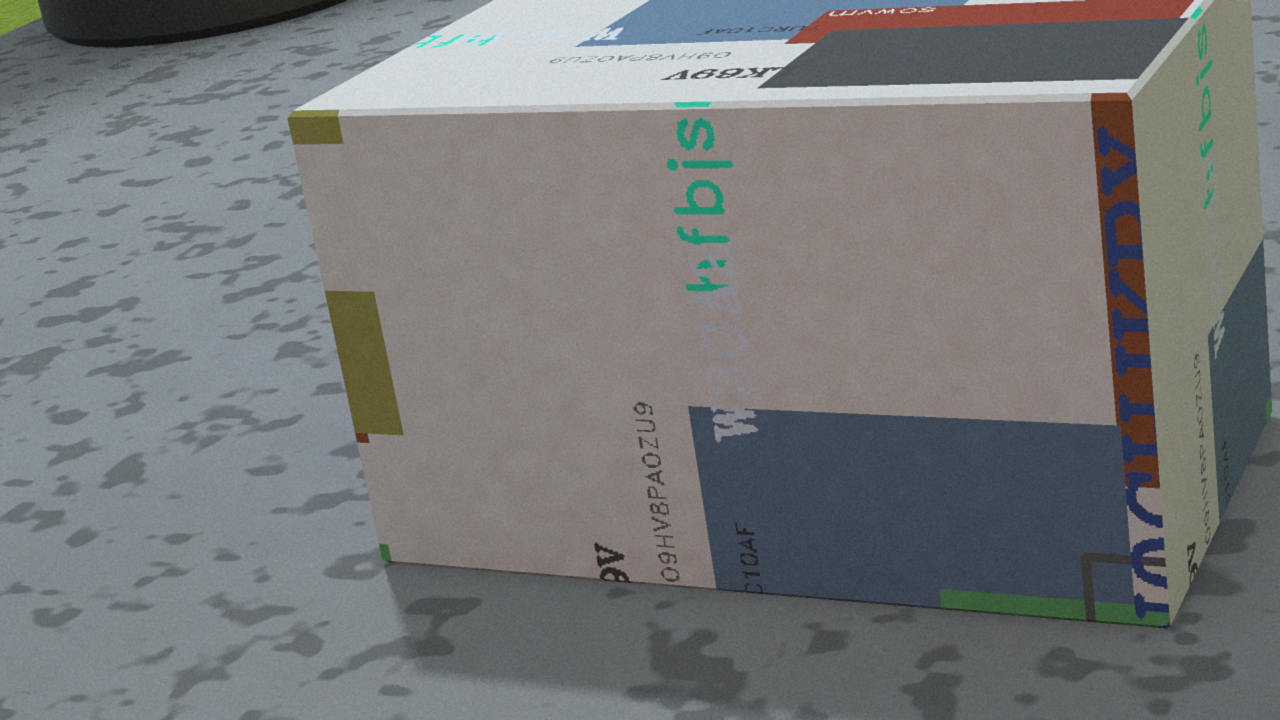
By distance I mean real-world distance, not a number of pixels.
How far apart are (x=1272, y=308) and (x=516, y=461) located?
149 mm

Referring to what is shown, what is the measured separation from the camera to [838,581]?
1.069 ft

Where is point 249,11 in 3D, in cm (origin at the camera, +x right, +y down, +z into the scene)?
(-13.2, -11.8, 76.1)

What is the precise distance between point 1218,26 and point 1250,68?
23mm

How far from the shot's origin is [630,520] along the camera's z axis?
337 millimetres

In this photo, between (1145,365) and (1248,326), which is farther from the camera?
(1248,326)

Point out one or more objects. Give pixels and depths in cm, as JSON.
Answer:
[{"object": "box", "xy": [805, 295], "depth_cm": 30.9}]

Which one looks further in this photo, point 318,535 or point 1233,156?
point 318,535

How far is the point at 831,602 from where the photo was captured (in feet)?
1.076

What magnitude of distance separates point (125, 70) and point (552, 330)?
44.5 cm

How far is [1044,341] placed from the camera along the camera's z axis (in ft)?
0.973

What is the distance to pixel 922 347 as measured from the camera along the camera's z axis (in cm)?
30.5

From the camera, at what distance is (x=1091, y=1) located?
32.4 centimetres

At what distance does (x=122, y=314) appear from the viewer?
501 millimetres

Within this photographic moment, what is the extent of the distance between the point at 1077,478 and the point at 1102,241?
3.4cm

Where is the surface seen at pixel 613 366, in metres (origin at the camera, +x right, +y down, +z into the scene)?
(-0.004, 0.001, 0.328)

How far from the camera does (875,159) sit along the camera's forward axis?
0.297 metres
